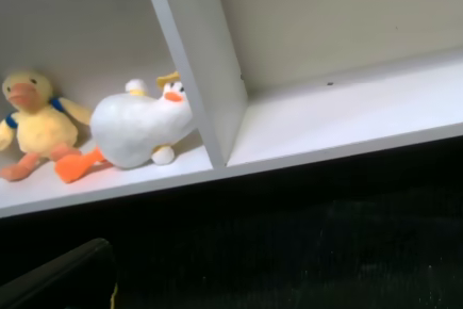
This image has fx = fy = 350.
Query: Suppose the yellow plush duck @ (45, 128) is pushed on its right side, camera view. Does it slide toward the white plush duck @ (139, 124)?
Result: no
Query: If a robot told to pick up whichever of the yellow plush duck @ (45, 128) or the white plush duck @ (139, 124) is on the left grabbed the wrong one, which did it grab?
Result: the white plush duck
